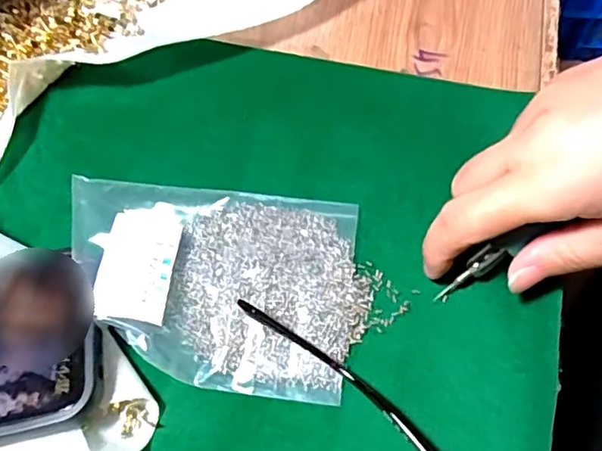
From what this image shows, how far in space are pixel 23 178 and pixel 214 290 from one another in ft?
0.402

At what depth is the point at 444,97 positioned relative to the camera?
0.311m

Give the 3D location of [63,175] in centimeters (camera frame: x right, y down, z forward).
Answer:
(-12.2, -2.6, 30.1)

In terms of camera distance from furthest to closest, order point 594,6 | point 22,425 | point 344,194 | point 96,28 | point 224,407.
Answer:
point 594,6 > point 96,28 > point 344,194 > point 224,407 > point 22,425

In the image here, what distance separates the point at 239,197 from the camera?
285 mm

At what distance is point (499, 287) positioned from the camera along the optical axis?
0.260 meters

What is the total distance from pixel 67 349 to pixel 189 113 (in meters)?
0.137

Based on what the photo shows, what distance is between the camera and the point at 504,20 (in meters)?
0.335

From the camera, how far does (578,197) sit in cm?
20.3

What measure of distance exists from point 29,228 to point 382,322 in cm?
17.8

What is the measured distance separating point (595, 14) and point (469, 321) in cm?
59.4

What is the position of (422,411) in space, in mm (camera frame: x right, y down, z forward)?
(51, 77, 244)

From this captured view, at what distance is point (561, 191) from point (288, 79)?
0.168 meters

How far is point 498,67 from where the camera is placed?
319mm

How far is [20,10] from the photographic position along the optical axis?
1.111 ft

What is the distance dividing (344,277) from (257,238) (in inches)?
1.75

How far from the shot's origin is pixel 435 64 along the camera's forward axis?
32.3 centimetres

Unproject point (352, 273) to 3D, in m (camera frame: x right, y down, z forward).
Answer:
(0.024, 0.022, 0.268)

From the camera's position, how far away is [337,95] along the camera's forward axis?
31.6 cm

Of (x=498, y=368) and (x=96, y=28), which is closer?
(x=498, y=368)

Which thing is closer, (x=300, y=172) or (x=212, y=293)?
(x=212, y=293)

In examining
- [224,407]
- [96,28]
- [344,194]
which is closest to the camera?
[224,407]

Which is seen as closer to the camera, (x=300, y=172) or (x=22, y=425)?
(x=22, y=425)
